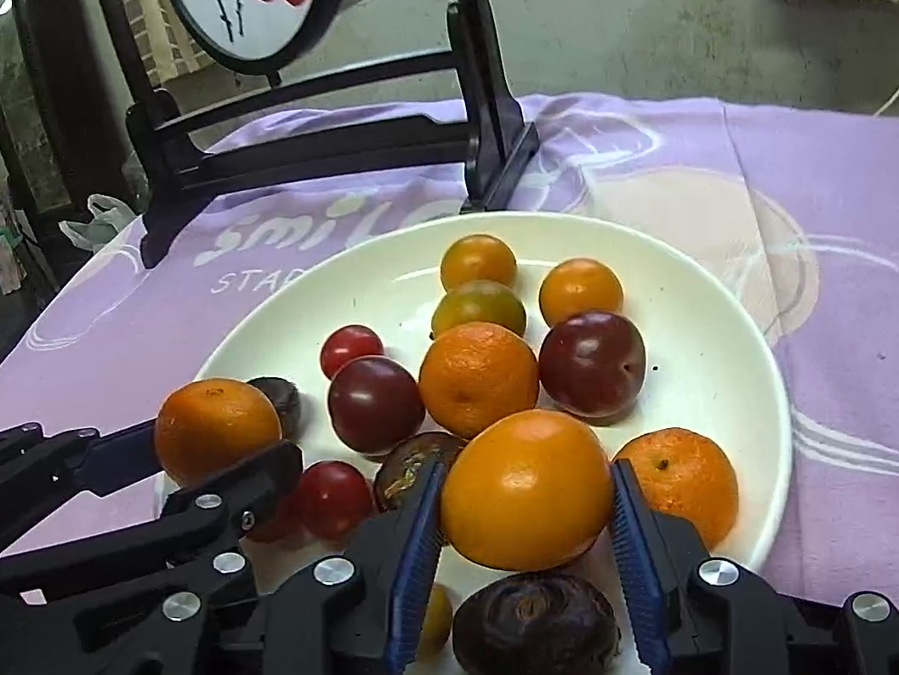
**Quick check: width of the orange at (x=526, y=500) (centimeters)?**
3.6cm.

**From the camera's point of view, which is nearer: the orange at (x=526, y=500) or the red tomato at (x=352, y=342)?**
The orange.

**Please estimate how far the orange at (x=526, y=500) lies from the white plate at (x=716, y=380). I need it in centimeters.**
12.5cm.

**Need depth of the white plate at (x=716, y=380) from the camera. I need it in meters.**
0.199m.

